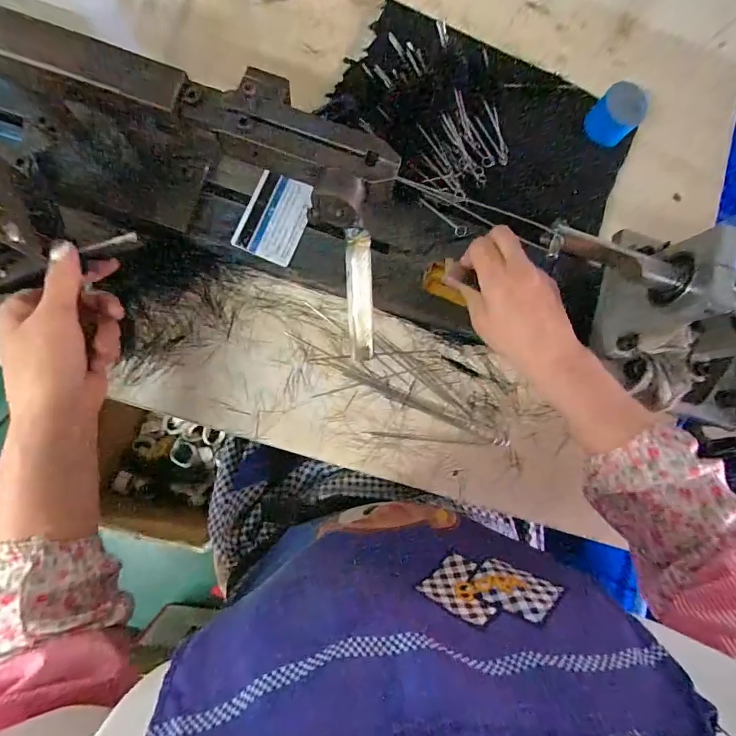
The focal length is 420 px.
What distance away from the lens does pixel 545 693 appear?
0.572ft

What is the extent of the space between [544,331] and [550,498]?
20.8cm

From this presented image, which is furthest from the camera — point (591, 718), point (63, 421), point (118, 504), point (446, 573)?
point (118, 504)

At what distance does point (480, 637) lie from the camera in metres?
0.209

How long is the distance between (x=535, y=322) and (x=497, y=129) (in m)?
0.252

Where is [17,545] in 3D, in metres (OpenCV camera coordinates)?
(-0.227, 0.115, 0.270)

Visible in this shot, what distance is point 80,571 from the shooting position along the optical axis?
0.286 metres

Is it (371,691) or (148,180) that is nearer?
(371,691)

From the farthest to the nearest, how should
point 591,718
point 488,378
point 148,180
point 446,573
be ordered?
point 488,378
point 148,180
point 446,573
point 591,718

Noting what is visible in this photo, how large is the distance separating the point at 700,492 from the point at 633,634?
145 millimetres

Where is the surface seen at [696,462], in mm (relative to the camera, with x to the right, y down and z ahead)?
(236, 68, 299)

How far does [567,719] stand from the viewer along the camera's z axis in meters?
0.166

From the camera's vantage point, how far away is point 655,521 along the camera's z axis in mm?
311

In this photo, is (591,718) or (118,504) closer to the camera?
(591,718)

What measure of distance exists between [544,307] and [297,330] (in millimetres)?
228

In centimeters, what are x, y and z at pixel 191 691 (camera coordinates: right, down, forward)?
(-8.1, 14.7, 19.0)

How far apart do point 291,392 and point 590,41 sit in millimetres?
534

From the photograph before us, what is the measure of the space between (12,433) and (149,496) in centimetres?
72.7

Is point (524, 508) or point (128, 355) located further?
point (524, 508)

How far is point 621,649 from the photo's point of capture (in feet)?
0.652

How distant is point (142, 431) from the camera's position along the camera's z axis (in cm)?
93.3

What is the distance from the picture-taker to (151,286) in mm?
394

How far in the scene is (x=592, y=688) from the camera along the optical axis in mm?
179
